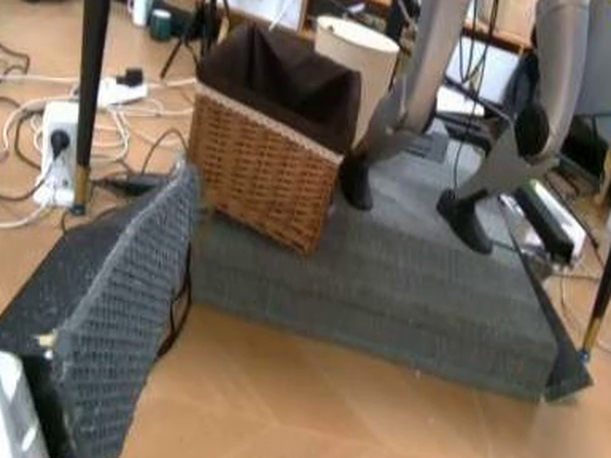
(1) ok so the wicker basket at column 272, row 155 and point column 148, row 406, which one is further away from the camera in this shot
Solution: wicker basket at column 272, row 155
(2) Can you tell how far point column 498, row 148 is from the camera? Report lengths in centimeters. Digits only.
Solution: 118.1
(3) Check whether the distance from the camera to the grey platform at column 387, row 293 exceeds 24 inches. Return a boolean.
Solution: true
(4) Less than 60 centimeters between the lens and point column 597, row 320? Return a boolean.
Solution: false
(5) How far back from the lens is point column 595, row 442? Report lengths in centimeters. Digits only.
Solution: 102.5
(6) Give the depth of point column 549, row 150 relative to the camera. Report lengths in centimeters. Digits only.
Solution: 107.3
